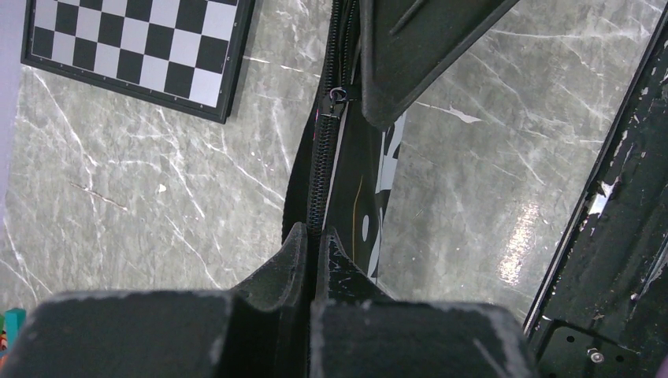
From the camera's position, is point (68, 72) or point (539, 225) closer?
point (539, 225)

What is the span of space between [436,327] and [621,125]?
1.165ft

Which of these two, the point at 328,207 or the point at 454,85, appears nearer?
the point at 328,207

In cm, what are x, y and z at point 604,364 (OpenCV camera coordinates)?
(24.4, 15.6, 30.2)

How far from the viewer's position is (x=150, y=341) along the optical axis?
3.1 centimetres

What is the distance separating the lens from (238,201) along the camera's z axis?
1.304 feet

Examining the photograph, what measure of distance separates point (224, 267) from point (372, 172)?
283mm

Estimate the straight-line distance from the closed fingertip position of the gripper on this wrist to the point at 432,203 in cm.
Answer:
21.6

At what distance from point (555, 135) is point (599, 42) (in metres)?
0.083

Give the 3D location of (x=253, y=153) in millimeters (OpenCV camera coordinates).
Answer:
(-91, -42, 386)

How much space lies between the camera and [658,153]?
0.924 feet

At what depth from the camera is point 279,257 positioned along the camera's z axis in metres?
0.101

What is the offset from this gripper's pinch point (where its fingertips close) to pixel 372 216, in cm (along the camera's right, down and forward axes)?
(3.1, -0.2, 6.5)

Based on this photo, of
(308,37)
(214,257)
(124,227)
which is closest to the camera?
(308,37)

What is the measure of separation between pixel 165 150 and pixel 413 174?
0.299 metres

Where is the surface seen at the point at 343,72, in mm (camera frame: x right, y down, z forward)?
(4, -49, 141)

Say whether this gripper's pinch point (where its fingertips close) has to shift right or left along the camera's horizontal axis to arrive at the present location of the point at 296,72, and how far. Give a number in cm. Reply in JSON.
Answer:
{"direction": "left", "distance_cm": 3.3}

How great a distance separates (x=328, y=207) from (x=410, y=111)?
228 mm

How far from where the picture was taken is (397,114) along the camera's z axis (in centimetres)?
13.8

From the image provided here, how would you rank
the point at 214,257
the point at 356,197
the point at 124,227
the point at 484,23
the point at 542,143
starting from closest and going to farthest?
the point at 484,23 < the point at 356,197 < the point at 542,143 < the point at 214,257 < the point at 124,227

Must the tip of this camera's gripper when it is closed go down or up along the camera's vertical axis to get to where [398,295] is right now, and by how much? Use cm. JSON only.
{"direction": "down", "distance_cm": 9.2}

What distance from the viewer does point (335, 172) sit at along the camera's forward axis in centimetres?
13.9

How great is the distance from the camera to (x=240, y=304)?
0.040 metres

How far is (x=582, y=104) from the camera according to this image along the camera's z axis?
294 mm

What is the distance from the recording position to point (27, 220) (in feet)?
1.636

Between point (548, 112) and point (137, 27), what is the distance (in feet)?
1.452

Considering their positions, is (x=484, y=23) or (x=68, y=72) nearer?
(x=484, y=23)
